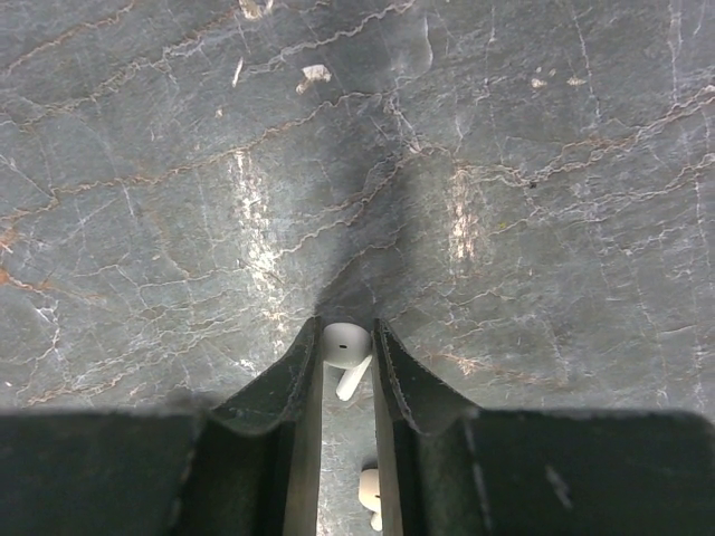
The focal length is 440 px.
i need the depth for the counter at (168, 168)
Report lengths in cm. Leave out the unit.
13.9

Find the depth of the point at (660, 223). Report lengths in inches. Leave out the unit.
5.4

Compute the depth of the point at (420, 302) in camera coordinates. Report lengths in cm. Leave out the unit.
15.0

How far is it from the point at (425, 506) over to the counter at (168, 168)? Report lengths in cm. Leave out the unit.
12.4

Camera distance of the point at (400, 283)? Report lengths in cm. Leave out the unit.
14.8

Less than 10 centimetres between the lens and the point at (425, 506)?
Yes

